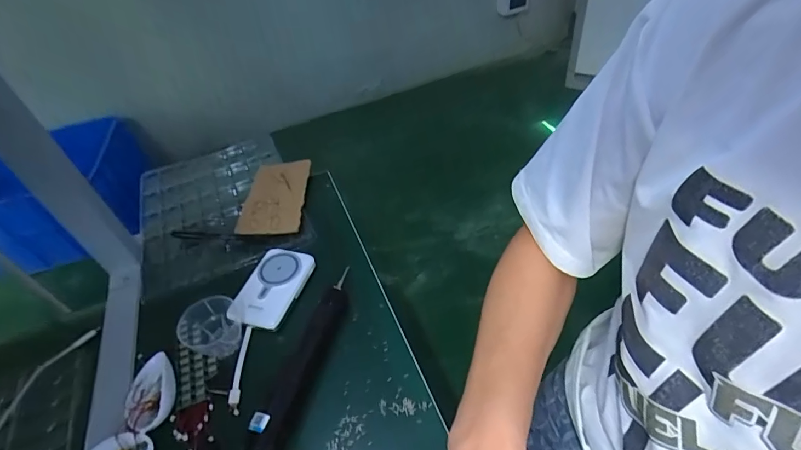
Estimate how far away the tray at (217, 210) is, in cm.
68.2
